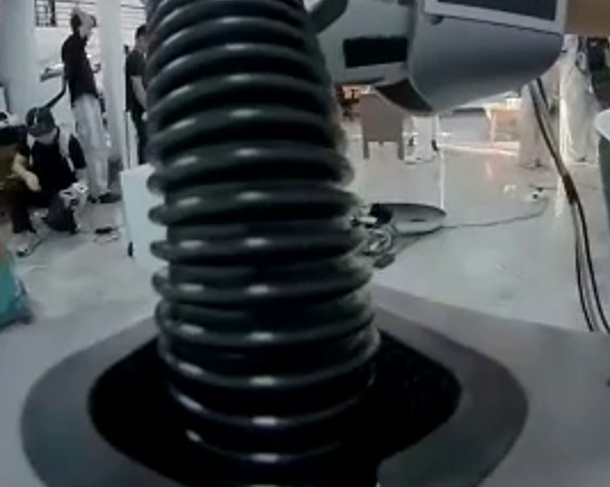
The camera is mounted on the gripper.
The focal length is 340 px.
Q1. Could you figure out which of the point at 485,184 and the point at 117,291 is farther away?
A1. The point at 485,184.

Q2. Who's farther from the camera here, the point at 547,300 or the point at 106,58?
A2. The point at 106,58.

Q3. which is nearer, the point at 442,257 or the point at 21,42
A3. The point at 442,257.

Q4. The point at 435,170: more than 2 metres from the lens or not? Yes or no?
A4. Yes.

